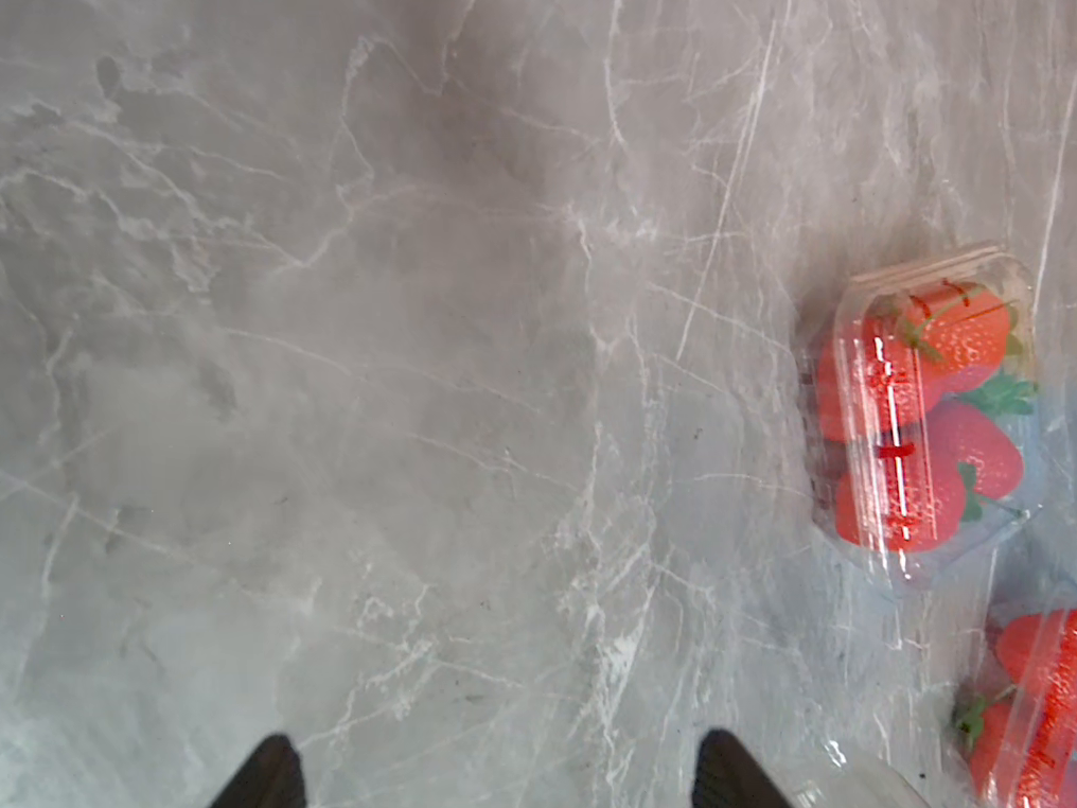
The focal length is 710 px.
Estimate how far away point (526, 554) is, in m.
0.202
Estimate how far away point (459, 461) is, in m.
0.191
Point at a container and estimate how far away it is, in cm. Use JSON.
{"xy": [917, 364], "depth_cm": 23.3}
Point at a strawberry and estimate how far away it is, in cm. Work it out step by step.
Pixel: (910, 514)
Endpoints: (892, 550), (907, 446)
Apparent size = √((907 − 892)² + (550 − 446)²) = 105 px
Actual size ≈ 3.3 cm
Depth = focal length × actual size ÷ apparent size = 710 × 3.3 ÷ 105 = 22.3 cm
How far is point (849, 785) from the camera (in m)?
0.283
